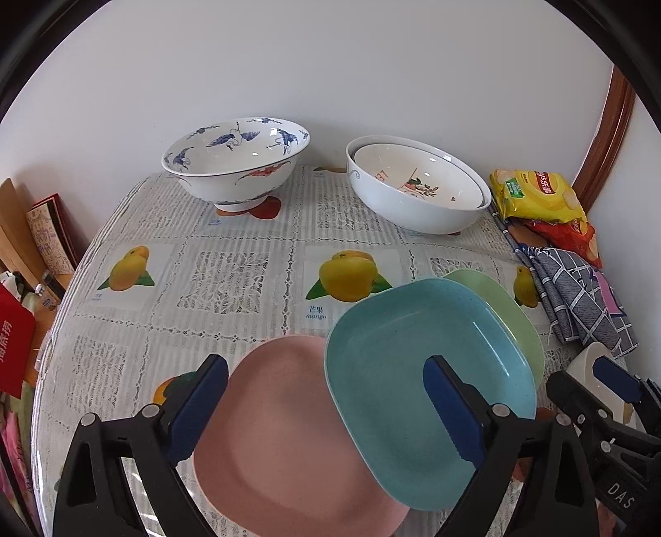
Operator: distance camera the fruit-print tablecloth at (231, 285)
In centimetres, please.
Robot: Approximately 22.5 centimetres.
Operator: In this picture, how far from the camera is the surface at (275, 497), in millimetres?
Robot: It's about 125 millimetres away.
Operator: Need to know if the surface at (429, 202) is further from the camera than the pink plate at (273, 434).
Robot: yes
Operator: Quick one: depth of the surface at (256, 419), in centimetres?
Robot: Approximately 15.3 centimetres.
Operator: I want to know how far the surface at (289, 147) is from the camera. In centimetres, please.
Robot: The surface at (289, 147) sits about 30.0 centimetres away.
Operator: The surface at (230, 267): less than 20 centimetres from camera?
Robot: no
